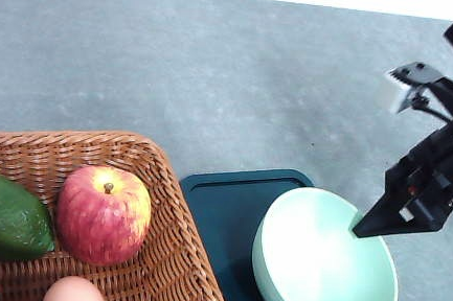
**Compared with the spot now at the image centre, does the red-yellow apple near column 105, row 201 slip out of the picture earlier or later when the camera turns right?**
Earlier.

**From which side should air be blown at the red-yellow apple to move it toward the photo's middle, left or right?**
Left.

